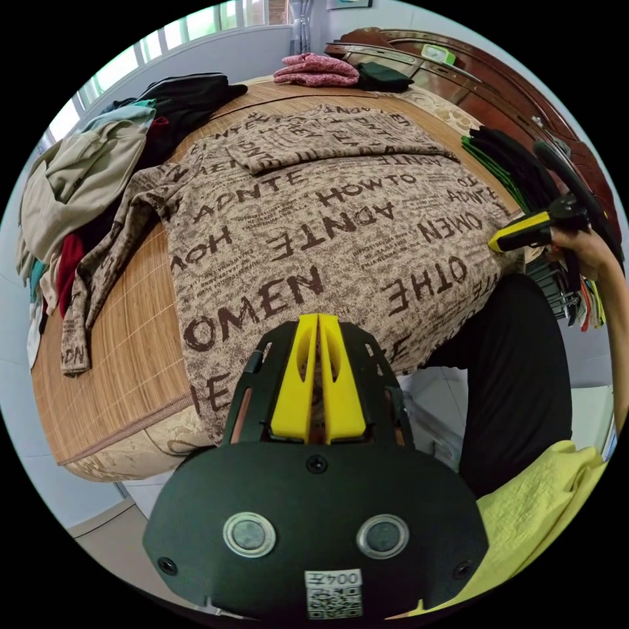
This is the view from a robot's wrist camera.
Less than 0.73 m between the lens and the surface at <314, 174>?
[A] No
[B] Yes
B
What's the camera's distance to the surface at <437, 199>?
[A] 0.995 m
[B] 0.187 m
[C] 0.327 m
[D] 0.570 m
C
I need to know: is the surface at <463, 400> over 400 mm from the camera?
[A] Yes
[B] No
A
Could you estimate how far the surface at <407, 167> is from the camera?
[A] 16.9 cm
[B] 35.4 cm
B
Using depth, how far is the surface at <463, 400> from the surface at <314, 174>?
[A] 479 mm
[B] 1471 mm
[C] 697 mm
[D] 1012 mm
B
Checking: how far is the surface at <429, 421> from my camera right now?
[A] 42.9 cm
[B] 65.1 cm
B
